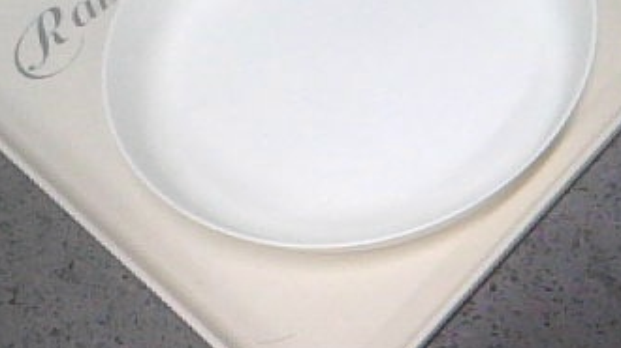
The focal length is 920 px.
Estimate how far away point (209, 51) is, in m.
0.368
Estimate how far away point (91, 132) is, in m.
0.360
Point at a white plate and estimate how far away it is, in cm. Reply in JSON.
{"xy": [350, 51], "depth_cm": 36.0}
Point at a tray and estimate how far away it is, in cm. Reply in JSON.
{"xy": [322, 326], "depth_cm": 30.8}
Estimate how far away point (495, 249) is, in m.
0.307
